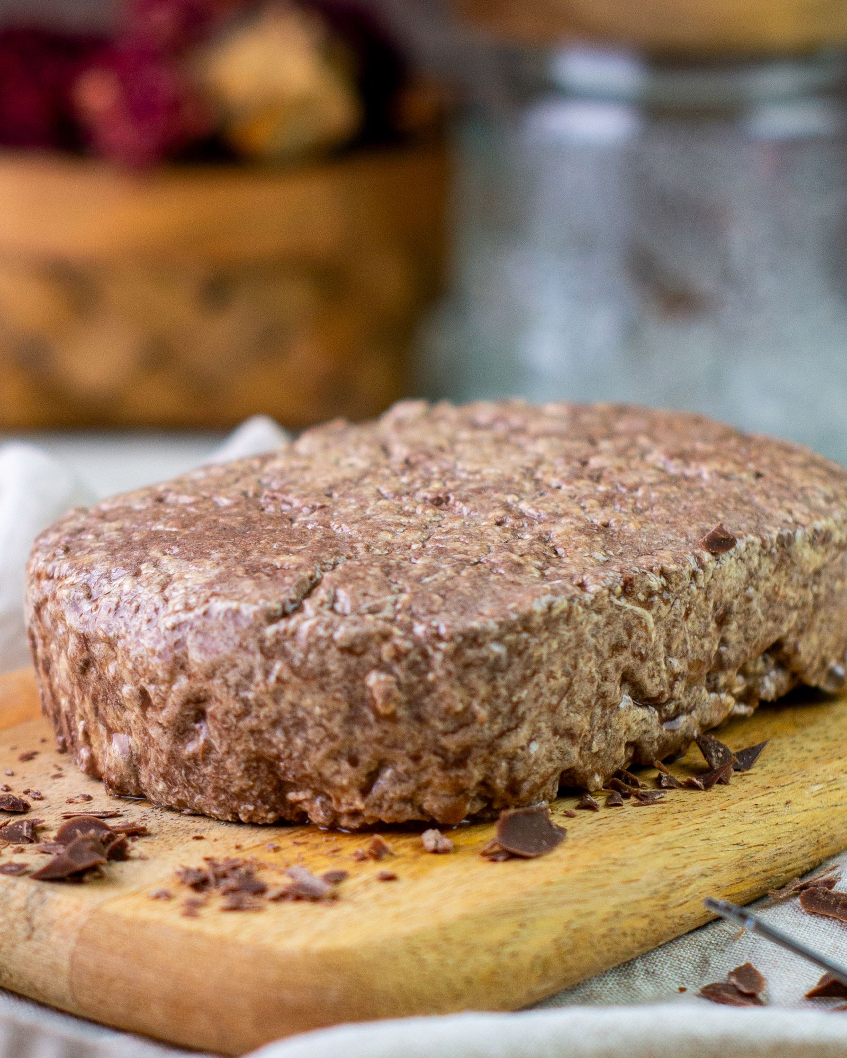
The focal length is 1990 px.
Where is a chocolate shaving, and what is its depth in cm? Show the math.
Location: (73, 860)
Opposite edges: (36, 879), (101, 845)
Size in the image = sqrt((101 - 36)^2 + (879 - 845)^2) = 73 px
True size: about 1.3 cm
Distance = focal length * true size / size in the image = 1990 * 1.3 / 73 = 35.4 cm
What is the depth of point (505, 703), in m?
0.358
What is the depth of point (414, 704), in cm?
35.4
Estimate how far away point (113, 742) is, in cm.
37.7
